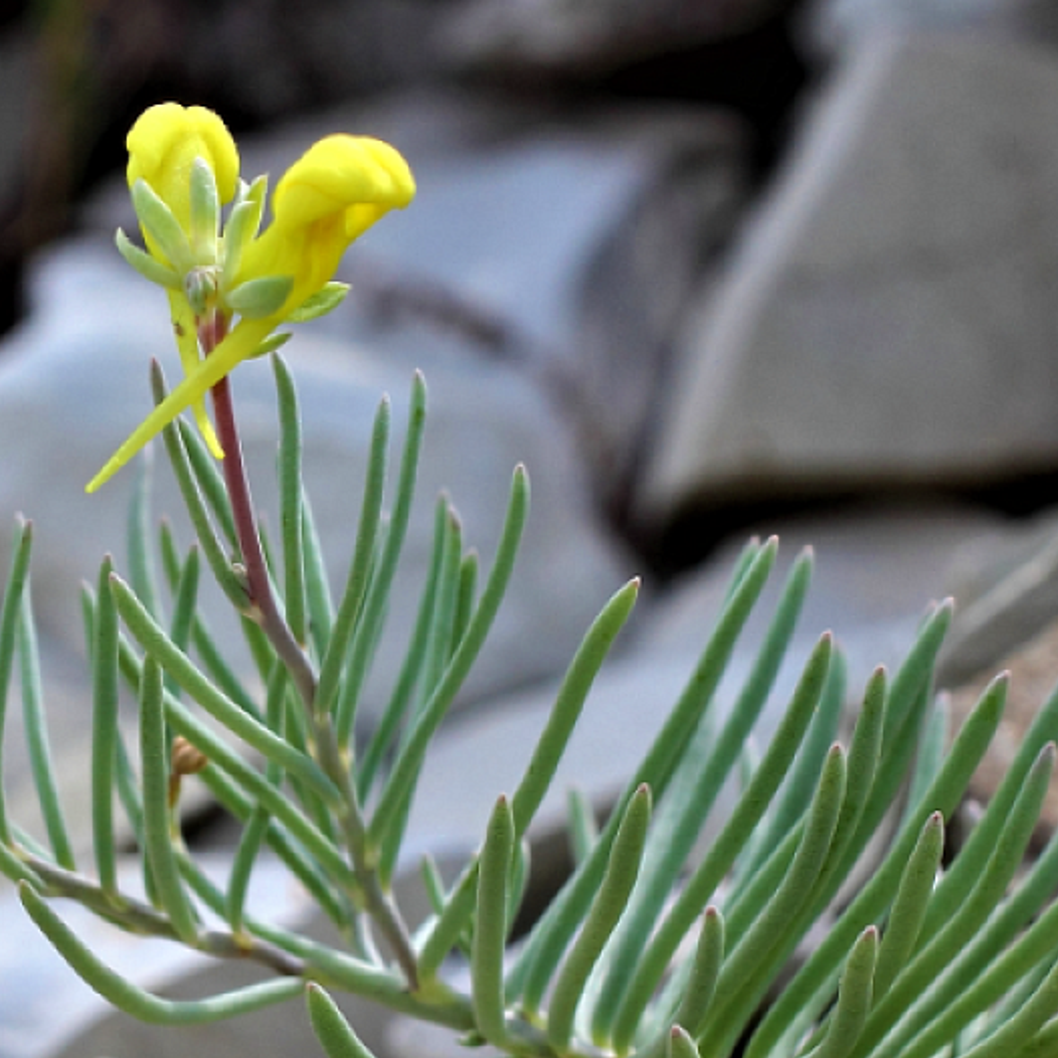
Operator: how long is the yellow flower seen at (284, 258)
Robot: 23 mm
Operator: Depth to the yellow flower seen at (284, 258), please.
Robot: 148 mm
